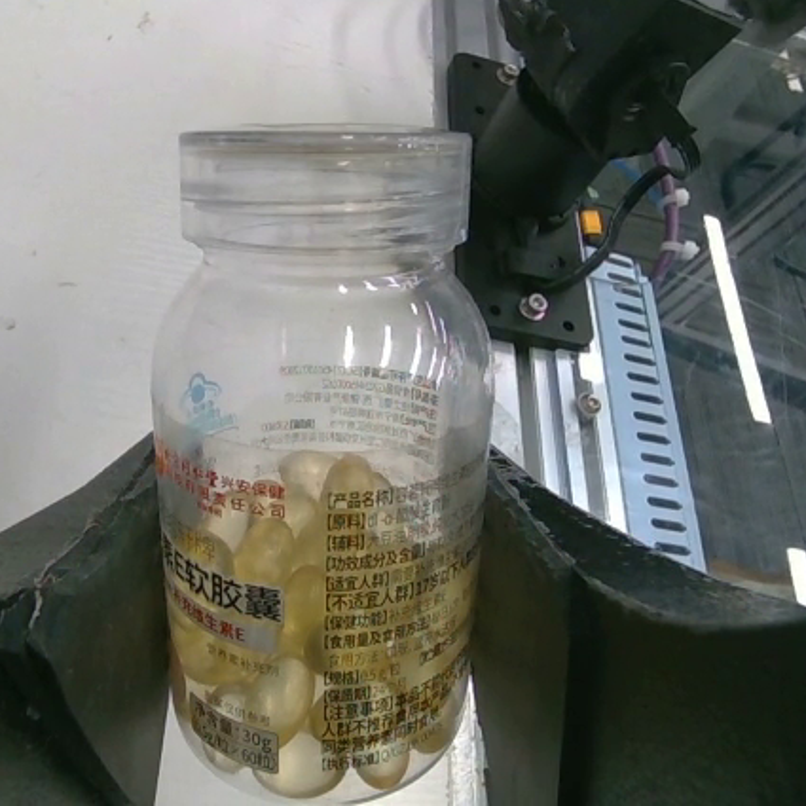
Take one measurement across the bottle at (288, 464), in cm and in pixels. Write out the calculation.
True size ~ 4.6 cm
Edges: (158, 464), (484, 464)
Apparent size = 484 - 158 = 326 px
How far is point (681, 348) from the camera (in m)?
0.40
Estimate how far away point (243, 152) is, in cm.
8.7
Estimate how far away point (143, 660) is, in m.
0.10
